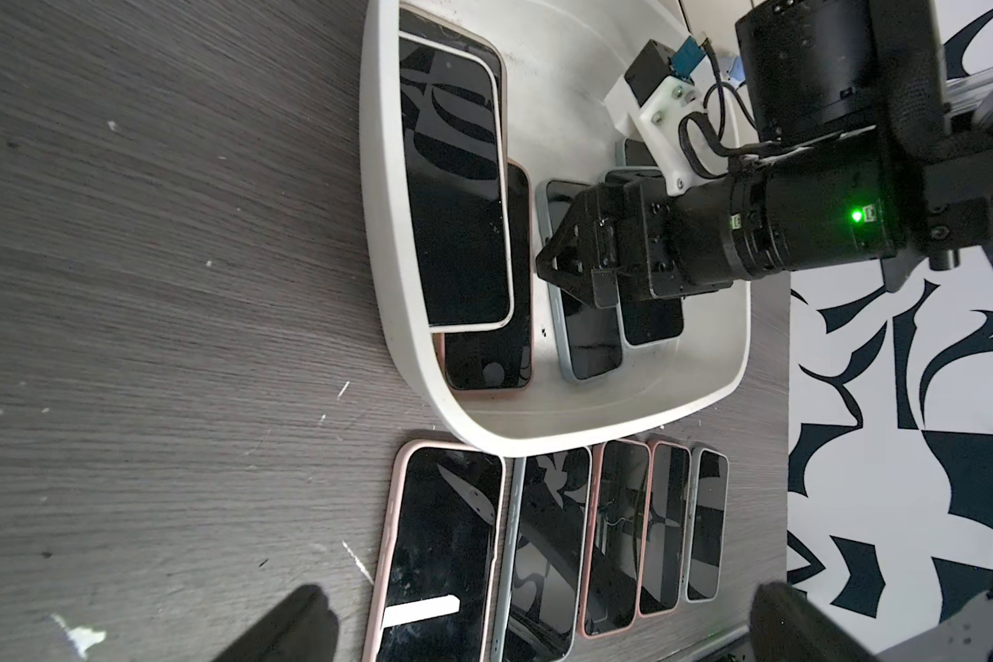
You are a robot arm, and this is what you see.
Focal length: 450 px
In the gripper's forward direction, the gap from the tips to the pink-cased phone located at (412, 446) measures 15 cm.
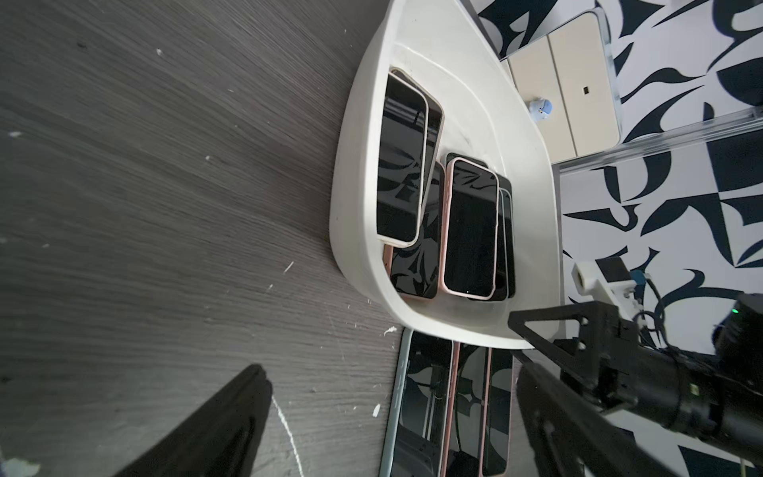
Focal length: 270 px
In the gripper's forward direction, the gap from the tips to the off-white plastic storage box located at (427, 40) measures 27 cm.
